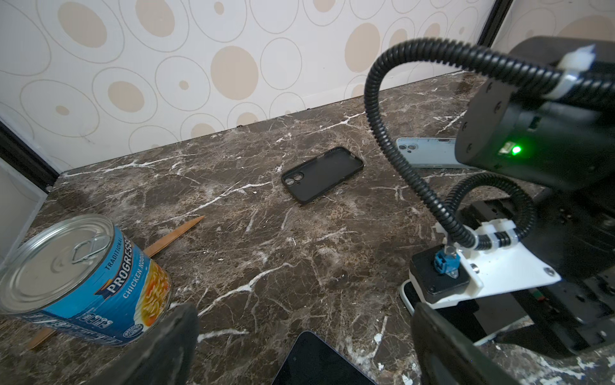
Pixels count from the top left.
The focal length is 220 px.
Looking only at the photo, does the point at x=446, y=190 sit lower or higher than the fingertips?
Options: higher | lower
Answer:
higher
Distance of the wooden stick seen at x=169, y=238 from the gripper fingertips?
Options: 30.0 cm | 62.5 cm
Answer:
30.0 cm
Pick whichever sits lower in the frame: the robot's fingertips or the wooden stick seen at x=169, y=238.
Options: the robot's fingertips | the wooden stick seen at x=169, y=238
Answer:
the robot's fingertips
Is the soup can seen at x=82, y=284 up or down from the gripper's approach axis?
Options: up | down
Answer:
down
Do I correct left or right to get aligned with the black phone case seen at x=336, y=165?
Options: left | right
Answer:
right
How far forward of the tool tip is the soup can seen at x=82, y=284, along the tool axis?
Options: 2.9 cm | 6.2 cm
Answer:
6.2 cm
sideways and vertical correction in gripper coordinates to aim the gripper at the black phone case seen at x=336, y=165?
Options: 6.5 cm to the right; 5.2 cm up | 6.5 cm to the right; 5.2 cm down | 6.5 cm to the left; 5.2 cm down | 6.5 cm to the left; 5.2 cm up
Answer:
6.5 cm to the right; 5.2 cm down
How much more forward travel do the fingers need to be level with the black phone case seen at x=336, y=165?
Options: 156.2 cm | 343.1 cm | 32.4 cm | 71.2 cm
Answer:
32.4 cm
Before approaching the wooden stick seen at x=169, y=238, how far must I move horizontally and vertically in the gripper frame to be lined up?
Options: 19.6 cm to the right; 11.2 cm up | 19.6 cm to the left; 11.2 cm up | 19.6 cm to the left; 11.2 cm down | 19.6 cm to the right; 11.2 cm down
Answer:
19.6 cm to the left; 11.2 cm down
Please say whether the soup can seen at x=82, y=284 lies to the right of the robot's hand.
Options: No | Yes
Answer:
No
